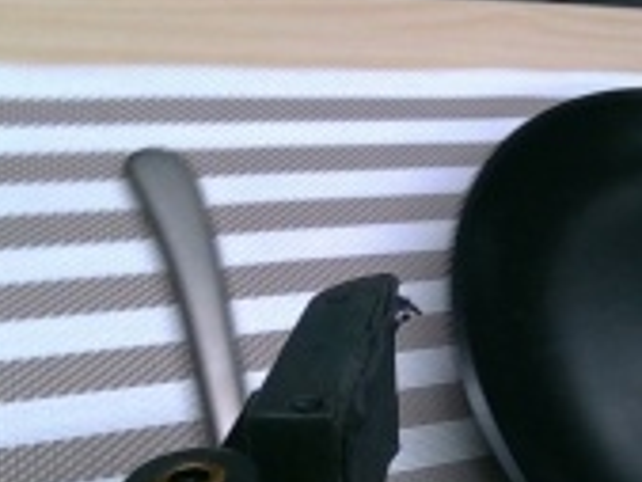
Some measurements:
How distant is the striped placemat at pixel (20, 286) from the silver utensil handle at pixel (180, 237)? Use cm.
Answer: 4.0 centimeters.
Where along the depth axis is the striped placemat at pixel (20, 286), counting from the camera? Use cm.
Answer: 21.9 centimeters.
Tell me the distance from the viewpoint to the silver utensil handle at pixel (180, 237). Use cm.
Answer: 23.1 centimeters.
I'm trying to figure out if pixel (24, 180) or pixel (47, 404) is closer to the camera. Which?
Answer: Pixel (47, 404).
